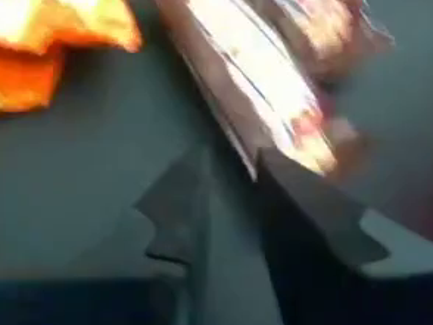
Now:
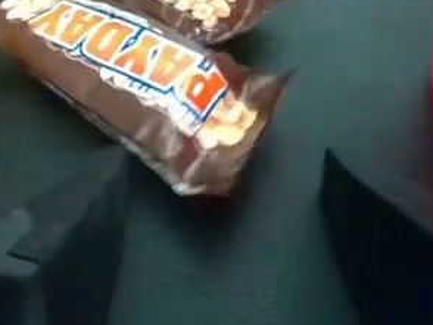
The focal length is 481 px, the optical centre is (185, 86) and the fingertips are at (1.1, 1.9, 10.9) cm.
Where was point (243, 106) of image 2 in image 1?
[330, 152]
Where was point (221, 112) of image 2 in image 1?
[312, 148]
